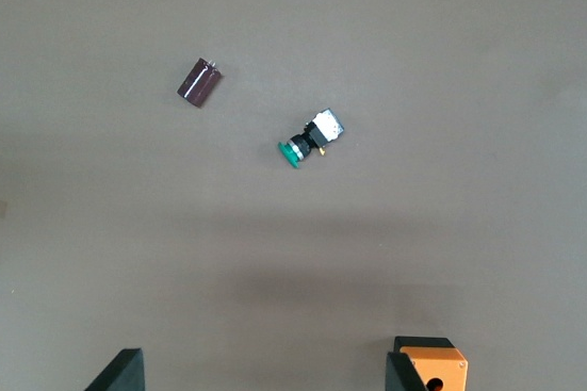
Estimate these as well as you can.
[request] With respect to the image's vertical axis, is the orange box at x=434, y=372 displaced down or up from the green-capped switch?
[reply] Down.
[request] Down or up in the picture: which way must the dark maroon block at x=198, y=82 go to end up at the orange box at x=434, y=372?
[reply] Down.
[request] Horizontally in the photo, is the path from the green-capped switch to the orange box at x=434, y=372 to the right or to the left?
[reply] Right.
[request] For the dark maroon block at x=198, y=82 to end up at the orange box at x=434, y=372, does it shift right or left?
[reply] Right.
[request] Is the width of the dark maroon block at x=198, y=82 too great for fingers that open to 62 mm? (Y/N)
[reply] N.
